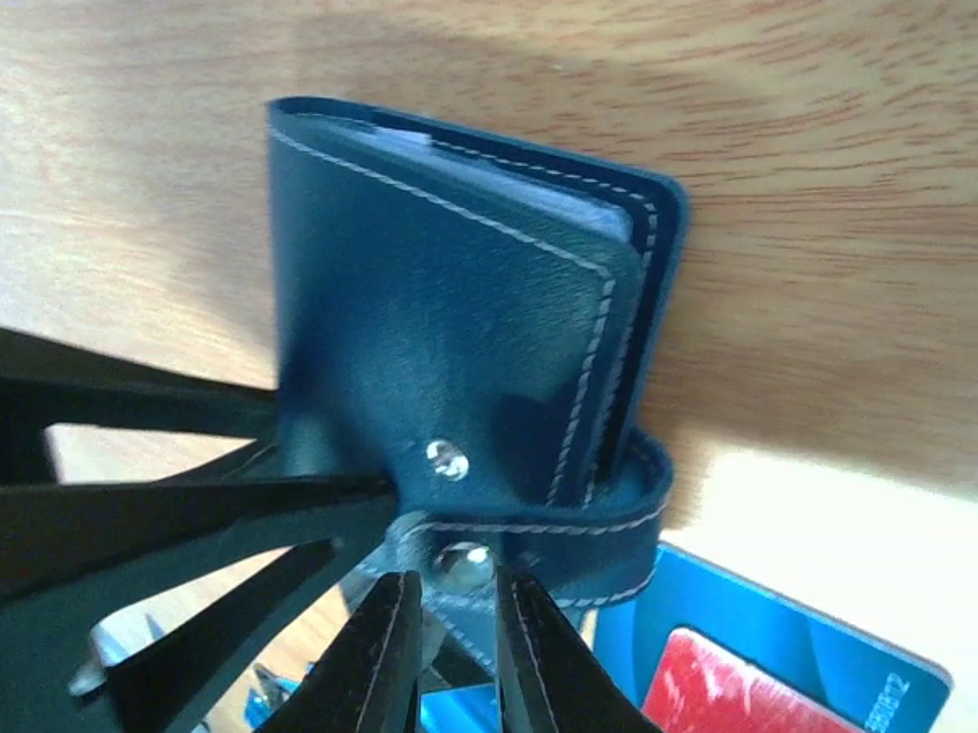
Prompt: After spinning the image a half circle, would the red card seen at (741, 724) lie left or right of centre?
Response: Left

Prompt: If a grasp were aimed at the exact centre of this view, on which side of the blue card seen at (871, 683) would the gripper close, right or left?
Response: Left

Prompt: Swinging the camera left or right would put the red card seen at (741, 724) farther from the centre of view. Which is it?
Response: Left

